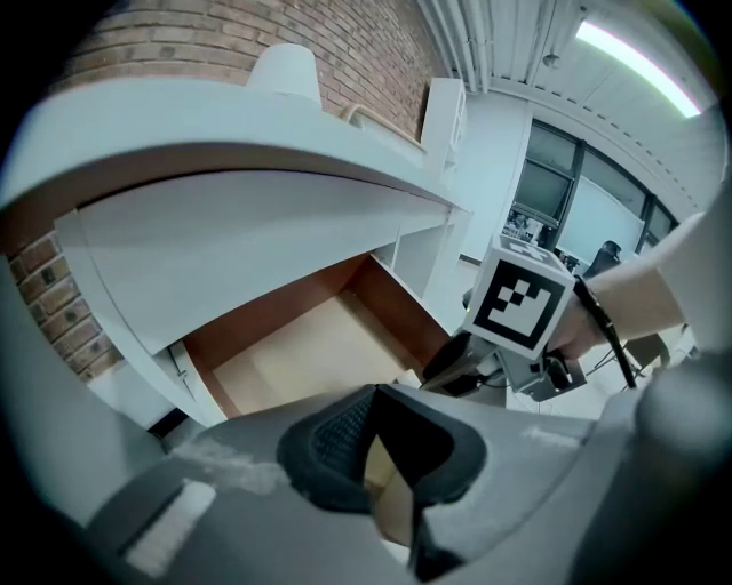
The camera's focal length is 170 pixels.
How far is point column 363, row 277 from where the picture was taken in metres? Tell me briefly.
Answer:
Close to 0.31 m.
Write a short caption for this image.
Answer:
A wide-angle gripper view of white furniture with an open compartment, with a person's hand and a marker cube to the right.
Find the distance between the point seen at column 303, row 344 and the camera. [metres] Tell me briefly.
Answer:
0.24 m.
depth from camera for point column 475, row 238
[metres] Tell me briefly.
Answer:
2.18 m or so.
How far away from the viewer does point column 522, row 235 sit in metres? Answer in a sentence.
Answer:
That's 2.04 m.
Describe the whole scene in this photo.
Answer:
A fisheye view looks over a gripper with dark jaws toward a white piece of furniture with an open, empty compartment, set near a brick wall. On the right, a person's arm reaches in beside a white cube printed with a black and white square marker. Windows and a bright ceiling light are visible in the background.
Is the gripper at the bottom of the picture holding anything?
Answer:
No object can be seen held between its dark jaws.
